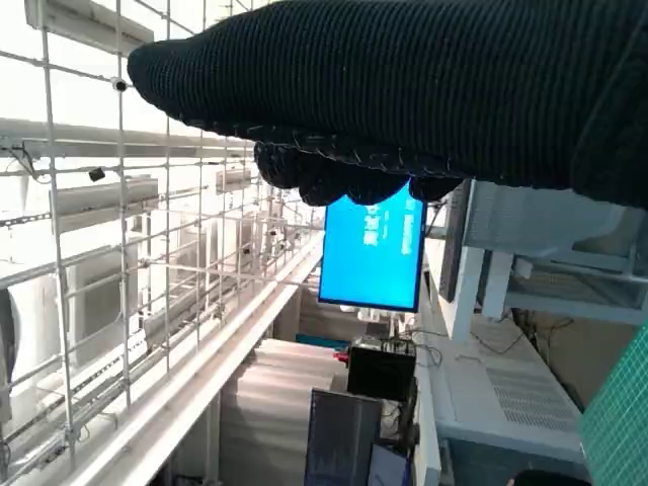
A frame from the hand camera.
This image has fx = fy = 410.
Ranking the spot at (388, 239) and the spot at (582, 258) by depth, the farther comes out as the spot at (388, 239).
From the viewpoint of this photo, the lit monitor at (372, 254) is 1.36m away.
Measured from the camera, the closer of the spot at (407, 212) and the spot at (547, 453) is the spot at (407, 212).
